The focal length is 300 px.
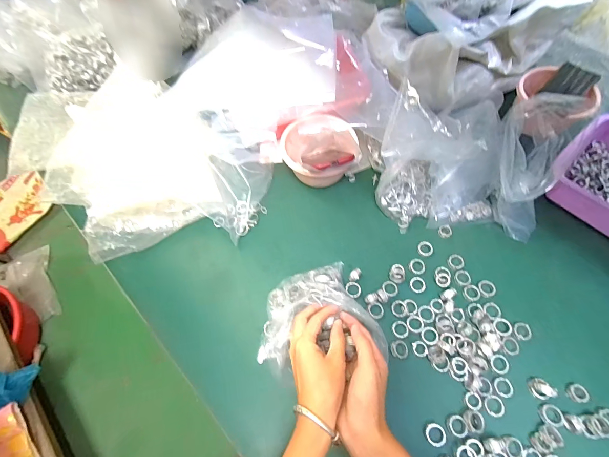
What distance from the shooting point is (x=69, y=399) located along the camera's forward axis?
111.0 centimetres

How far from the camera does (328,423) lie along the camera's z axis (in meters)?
0.29

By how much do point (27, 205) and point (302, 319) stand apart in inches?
69.29

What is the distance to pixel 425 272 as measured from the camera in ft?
1.75

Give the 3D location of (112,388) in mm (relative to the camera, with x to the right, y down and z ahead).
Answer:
(-723, 603, 1119)

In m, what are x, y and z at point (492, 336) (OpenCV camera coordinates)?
(0.297, 0.170, 0.466)

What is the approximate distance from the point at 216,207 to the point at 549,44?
89.3 centimetres

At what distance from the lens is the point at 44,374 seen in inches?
44.05

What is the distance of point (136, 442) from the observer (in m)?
1.04

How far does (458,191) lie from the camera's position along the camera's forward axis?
0.58m

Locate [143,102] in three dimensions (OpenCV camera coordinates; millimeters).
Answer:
(-387, -304, 713)

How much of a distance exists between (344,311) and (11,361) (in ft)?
4.05

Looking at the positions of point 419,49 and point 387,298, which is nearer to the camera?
point 387,298

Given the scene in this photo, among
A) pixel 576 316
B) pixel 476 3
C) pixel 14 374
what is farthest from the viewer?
pixel 14 374

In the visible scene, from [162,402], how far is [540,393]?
3.822ft

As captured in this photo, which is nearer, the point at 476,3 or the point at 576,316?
the point at 576,316

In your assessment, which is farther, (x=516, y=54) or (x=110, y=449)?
(x=110, y=449)

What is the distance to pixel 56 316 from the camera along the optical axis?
1.23 m

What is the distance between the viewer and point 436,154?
505 mm

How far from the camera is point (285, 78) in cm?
68.8

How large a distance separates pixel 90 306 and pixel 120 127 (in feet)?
2.96

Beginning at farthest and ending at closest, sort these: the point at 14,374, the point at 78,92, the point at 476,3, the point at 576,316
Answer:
the point at 14,374 > the point at 78,92 > the point at 476,3 > the point at 576,316

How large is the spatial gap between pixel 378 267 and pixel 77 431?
1.29 m
